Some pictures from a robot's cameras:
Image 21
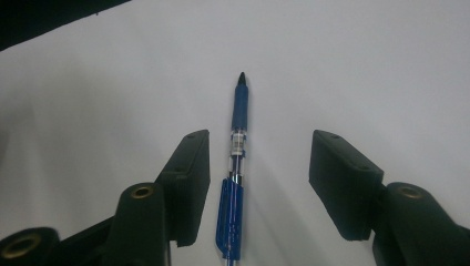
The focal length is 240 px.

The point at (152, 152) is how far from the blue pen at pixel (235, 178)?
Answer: 6.9 centimetres
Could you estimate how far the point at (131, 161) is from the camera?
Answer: 18.3 centimetres
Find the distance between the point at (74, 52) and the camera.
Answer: 24.1 centimetres
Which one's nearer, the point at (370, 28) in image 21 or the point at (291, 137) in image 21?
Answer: The point at (291, 137) in image 21
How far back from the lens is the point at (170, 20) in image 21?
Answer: 25.2 centimetres
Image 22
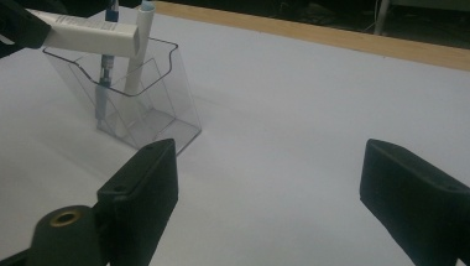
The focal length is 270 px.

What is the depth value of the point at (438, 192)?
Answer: 6.3 centimetres
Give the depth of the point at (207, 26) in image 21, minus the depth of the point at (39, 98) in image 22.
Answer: -15.2 centimetres
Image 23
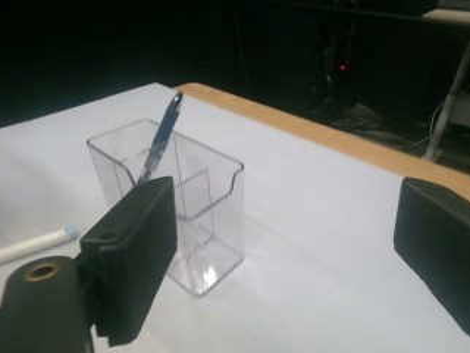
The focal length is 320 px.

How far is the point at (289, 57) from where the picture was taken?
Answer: 161.1 centimetres
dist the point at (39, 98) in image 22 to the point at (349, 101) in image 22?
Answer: 42.7 centimetres
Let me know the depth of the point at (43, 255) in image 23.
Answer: 30.4 centimetres
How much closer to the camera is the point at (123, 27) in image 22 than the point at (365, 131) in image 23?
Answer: 181.2 centimetres
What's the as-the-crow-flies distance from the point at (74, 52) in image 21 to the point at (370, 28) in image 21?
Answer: 29.0 centimetres
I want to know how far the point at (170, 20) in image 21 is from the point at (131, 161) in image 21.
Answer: 15.6 centimetres
